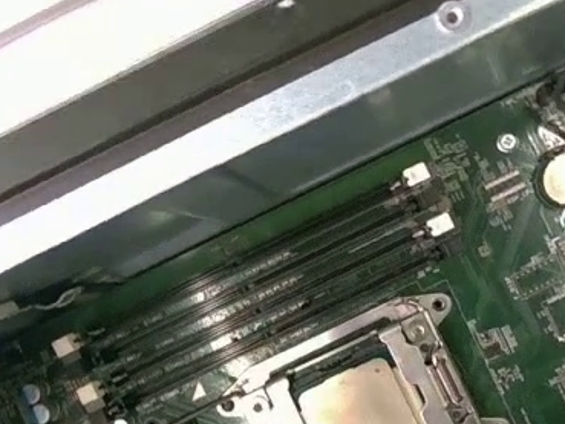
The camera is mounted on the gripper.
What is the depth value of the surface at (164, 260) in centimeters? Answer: 24.7 centimetres
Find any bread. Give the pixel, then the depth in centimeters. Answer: bread not visible
